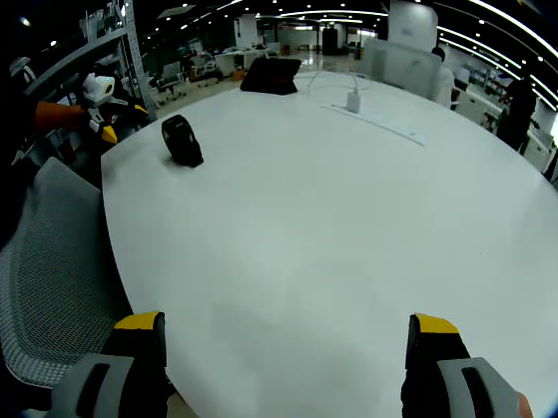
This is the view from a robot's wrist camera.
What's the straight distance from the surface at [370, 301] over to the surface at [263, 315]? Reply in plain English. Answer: Close to 10.4 centimeters.
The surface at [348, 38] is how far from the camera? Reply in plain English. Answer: That's 423.7 centimeters.
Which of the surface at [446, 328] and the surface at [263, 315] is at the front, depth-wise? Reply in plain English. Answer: The surface at [446, 328].
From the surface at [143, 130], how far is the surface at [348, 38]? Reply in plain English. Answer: Somewhere around 629.7 centimeters.
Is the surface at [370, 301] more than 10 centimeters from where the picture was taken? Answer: Yes.
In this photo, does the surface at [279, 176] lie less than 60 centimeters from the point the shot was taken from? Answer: Yes.
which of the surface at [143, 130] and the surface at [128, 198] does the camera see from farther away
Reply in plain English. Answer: The farther one is the surface at [143, 130].
